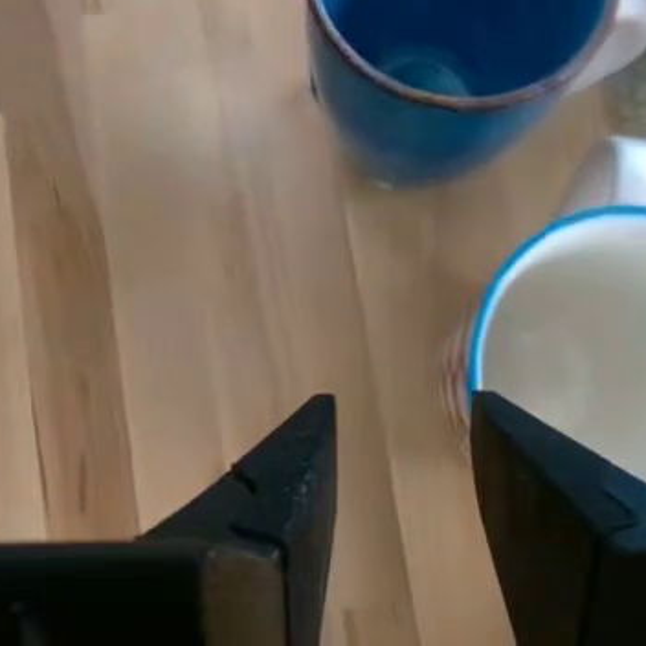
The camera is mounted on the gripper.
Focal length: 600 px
The Euclidean distance from the gripper fingertips to the blue mug is 5.3 inches.
